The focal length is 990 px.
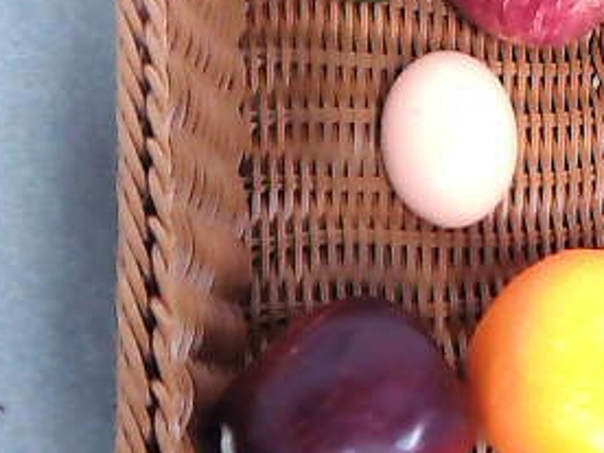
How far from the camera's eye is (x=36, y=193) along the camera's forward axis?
33.2 cm

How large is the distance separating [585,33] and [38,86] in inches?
7.12

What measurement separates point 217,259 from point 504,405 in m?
0.093

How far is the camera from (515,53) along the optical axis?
357 mm

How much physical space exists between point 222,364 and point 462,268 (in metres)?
0.087

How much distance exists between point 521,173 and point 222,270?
11.2 centimetres

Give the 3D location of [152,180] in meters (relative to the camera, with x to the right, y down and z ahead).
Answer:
(-0.038, -0.012, 0.267)

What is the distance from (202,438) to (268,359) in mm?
27

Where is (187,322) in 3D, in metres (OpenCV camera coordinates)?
(-0.029, 0.025, 0.268)

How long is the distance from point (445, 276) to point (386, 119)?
0.055 metres

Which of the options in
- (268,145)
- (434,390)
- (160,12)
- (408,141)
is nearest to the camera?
(434,390)

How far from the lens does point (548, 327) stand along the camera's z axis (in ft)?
0.866

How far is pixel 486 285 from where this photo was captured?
326mm

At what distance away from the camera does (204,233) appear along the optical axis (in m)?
0.288

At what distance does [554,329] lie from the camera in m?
0.263

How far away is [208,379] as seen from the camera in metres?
0.279

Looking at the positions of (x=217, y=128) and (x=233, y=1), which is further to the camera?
(x=233, y=1)

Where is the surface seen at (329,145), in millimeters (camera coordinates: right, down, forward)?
(9, -27, 335)

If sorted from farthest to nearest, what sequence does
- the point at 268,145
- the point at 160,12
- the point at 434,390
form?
the point at 268,145 → the point at 160,12 → the point at 434,390

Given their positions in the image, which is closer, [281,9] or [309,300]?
[309,300]

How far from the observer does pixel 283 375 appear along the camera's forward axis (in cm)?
25.3

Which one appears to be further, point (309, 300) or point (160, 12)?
point (309, 300)

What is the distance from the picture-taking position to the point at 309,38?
34.8 centimetres
